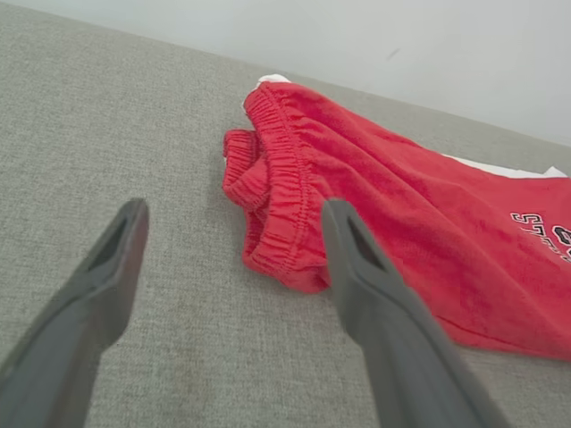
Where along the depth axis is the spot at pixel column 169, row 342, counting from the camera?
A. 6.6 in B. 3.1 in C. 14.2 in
A
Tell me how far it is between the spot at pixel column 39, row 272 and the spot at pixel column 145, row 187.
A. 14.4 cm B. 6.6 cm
B
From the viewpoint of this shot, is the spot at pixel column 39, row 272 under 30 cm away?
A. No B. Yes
B
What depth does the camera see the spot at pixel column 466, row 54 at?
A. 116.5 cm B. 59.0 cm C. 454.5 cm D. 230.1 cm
B
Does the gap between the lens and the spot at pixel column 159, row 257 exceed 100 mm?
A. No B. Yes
B
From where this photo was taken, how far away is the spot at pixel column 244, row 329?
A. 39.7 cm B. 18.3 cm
B
